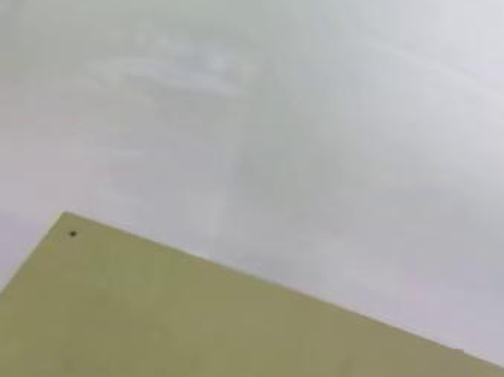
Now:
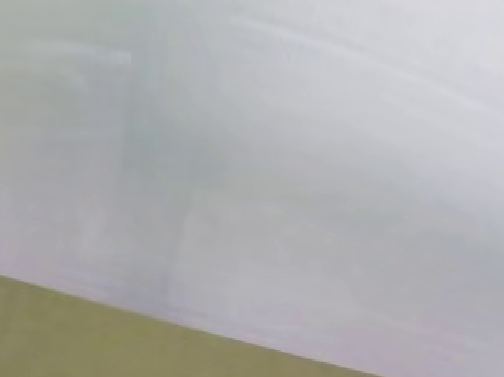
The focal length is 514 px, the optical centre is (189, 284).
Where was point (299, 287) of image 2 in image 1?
[396, 278]
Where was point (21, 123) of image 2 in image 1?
[163, 105]
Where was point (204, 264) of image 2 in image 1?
[313, 251]
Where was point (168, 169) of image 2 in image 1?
[294, 159]
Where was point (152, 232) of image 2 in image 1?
[270, 217]
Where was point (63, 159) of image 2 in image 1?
[197, 142]
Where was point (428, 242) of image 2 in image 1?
out of view
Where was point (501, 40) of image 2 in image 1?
out of view
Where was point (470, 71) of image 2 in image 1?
out of view
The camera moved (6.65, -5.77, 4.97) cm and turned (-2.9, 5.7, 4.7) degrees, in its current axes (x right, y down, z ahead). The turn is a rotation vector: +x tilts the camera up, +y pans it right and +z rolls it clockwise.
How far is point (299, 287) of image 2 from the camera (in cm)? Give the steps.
Same point in image 1: (396, 278)
Lens distortion: too large to triangulate
Estimated depth ≈ 55.4 cm
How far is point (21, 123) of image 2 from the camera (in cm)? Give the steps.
Same point in image 1: (163, 105)
Lens distortion: too large to triangulate
Estimated depth ≈ 46.6 cm
